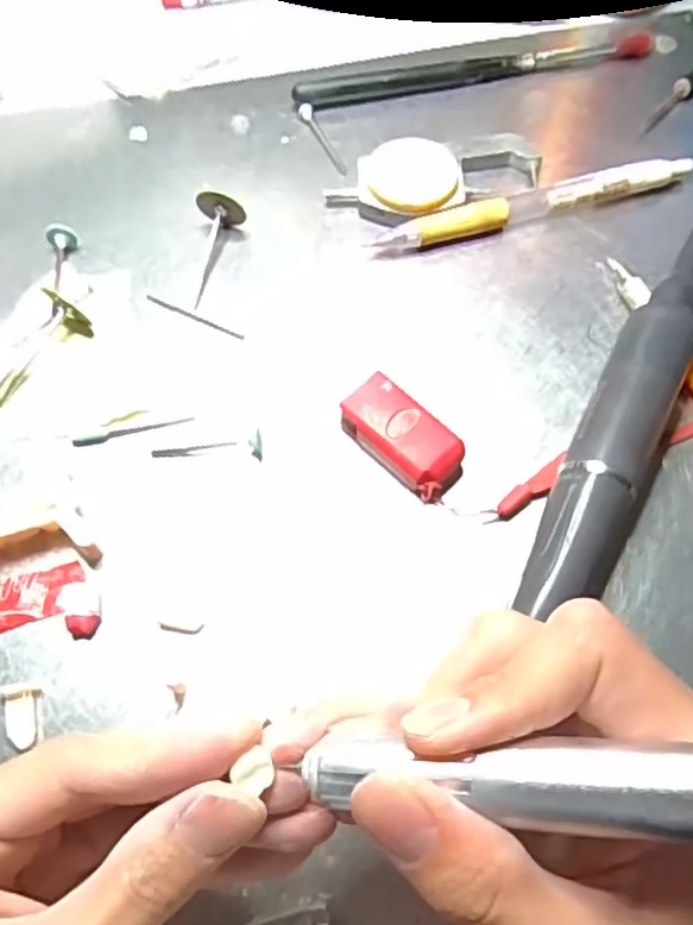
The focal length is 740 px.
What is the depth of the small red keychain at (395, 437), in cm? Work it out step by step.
Opposite edges: (353, 391), (455, 482)
Actual size parallel to the image plane ≈ 4.8 cm
Size in pixels = √((455 − 353)² + (482 − 391)²) = 137 px
Depth = focal length × actual size ÷ size in pixels = 740 × 4.8 ÷ 137 = 25.9 cm
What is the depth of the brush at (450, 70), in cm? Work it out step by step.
Opposite edges: (292, 98), (653, 43)
Actual size parallel to the image plane ≈ 16.7 cm
Size in pixels = √((653 − 292)² + (98 − 43)²) = 365 px
Depth = focal length × actual size ÷ size in pixels = 740 × 16.7 ÷ 365 = 33.9 cm
